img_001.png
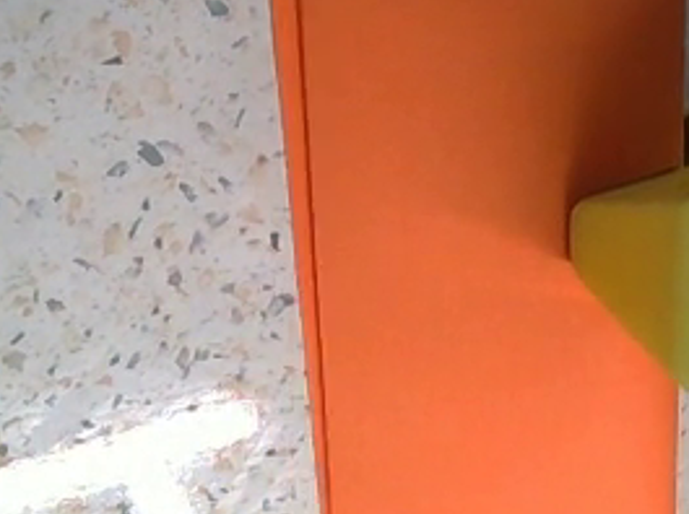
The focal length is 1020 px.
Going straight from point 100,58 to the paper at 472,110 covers 2.6 inches.
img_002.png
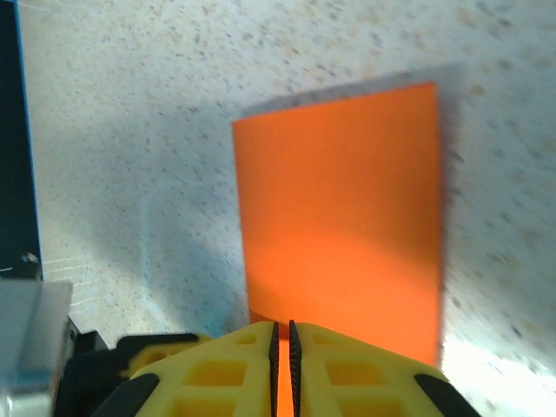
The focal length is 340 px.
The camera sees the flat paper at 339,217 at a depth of 5.3 inches.
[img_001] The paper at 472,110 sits 7.3 inches from the camera.
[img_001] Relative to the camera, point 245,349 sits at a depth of 7.3 inches.
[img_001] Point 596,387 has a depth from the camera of 8.2 inches.
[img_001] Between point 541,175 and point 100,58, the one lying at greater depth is point 541,175.
